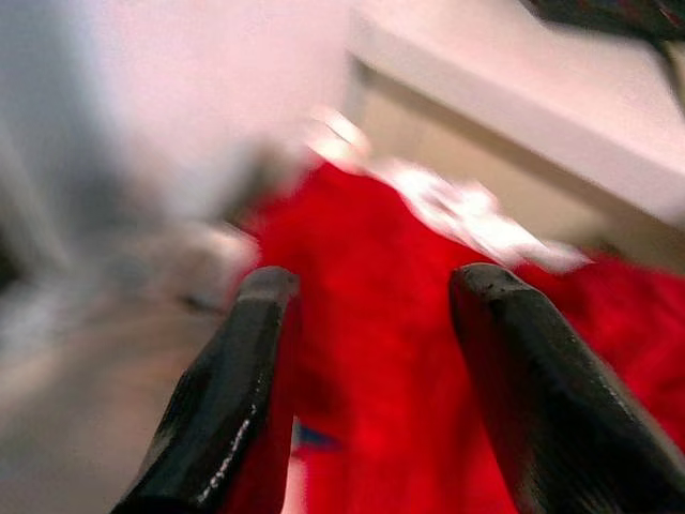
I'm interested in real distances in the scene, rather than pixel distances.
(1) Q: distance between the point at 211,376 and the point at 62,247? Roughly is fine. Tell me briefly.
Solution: The distance is about 0.21 m.
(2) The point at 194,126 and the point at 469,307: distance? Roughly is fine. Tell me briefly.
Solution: I'd say 0.21 m.
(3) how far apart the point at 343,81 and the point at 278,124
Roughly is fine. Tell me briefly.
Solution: Roughly 0.08 m in a straight line.
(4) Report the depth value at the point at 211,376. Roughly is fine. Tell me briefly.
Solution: Estimated at 0.06 m.
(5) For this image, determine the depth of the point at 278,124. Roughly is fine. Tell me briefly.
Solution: 0.31 m, roughly.
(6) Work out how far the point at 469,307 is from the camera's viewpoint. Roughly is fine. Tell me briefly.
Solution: About 0.09 m.
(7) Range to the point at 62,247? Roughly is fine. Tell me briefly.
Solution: Approximately 0.23 m.
